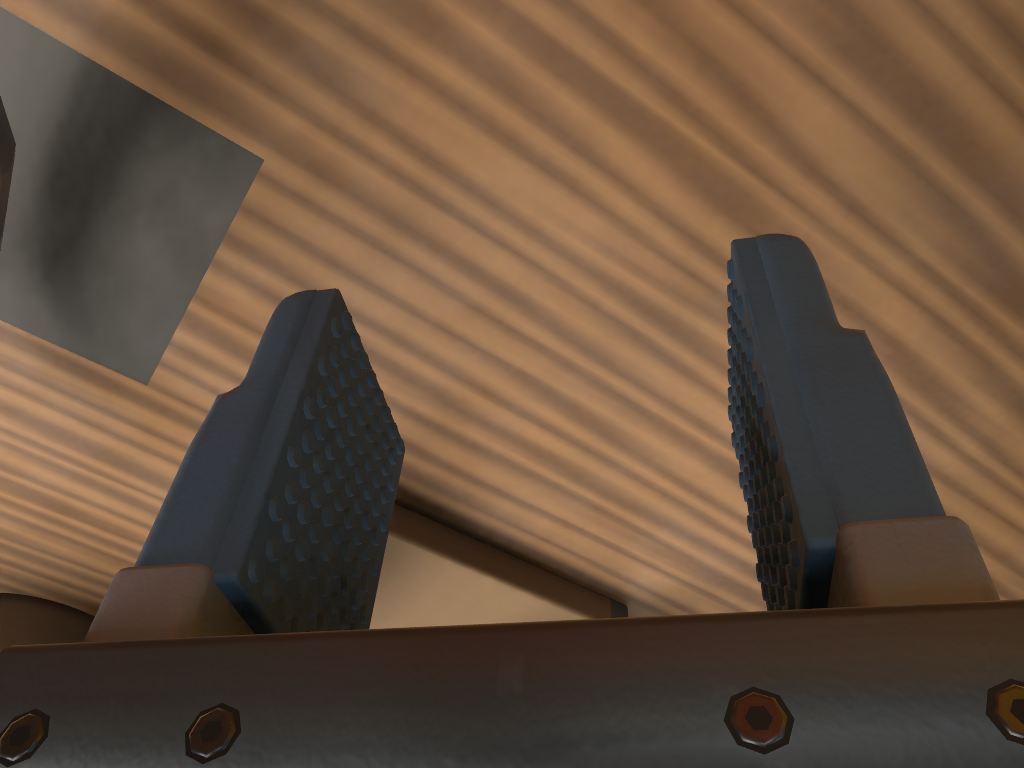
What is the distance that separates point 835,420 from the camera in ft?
0.28

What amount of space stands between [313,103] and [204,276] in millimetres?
64

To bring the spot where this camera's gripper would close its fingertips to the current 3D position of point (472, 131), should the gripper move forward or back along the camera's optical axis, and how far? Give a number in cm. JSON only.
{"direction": "forward", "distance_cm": 5.5}

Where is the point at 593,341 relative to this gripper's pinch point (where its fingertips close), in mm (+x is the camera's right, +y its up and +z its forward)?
(18, 8, 97)

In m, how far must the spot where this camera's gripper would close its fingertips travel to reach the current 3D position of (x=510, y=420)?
0.12

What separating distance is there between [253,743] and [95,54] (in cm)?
16.9

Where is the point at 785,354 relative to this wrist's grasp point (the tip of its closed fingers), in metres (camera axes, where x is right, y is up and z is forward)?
(0.027, -0.001, -0.036)

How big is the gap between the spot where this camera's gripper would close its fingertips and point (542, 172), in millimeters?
77

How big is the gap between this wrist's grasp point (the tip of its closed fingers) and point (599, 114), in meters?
0.08

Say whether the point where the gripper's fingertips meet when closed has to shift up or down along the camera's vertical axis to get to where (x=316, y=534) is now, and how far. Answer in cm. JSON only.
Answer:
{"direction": "down", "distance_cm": 2.4}

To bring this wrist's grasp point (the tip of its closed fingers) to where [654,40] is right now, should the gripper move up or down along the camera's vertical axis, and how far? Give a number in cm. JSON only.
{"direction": "up", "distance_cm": 6.8}

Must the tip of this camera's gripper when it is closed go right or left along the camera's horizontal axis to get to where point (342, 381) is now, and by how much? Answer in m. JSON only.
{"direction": "left", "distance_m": 0.031}

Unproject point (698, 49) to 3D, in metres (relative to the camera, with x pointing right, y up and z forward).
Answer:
(0.040, 0.071, 0.171)

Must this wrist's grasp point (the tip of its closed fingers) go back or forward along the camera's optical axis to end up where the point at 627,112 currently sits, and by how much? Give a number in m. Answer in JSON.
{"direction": "forward", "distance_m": 0.050}

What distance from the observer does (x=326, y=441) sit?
0.370ft

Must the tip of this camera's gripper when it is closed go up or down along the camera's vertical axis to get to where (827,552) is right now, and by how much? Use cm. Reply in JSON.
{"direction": "down", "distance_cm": 2.0}

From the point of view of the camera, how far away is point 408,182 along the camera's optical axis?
0.20m

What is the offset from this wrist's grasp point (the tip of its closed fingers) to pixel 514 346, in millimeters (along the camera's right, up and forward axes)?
(-5, 6, 101)

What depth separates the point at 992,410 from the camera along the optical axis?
0.24 m

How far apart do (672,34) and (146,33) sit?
0.372ft
